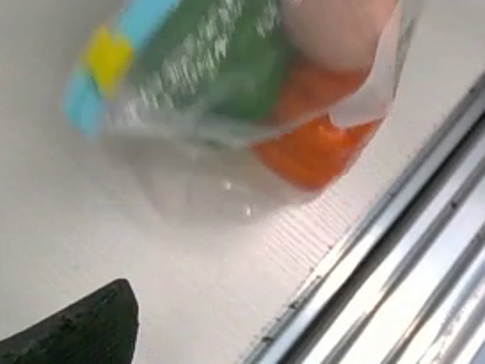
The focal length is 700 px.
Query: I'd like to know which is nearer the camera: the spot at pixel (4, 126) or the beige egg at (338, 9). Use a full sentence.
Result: Of the beige egg at (338, 9) and the spot at pixel (4, 126), the one nearer the lens is the beige egg at (338, 9).
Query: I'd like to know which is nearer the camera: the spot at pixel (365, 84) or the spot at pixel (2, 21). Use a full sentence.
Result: Of the spot at pixel (2, 21) and the spot at pixel (365, 84), the one nearer the lens is the spot at pixel (365, 84).
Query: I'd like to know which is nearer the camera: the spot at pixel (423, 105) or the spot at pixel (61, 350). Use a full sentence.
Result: Of the spot at pixel (61, 350) and the spot at pixel (423, 105), the one nearer the lens is the spot at pixel (61, 350).
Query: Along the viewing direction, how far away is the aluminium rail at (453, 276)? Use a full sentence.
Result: Judging by eye, the aluminium rail at (453, 276) is 438 mm from the camera.
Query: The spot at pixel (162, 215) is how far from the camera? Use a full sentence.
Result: The depth of the spot at pixel (162, 215) is 404 mm.
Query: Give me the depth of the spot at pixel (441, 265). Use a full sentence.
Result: The camera depth at the spot at pixel (441, 265) is 438 mm.
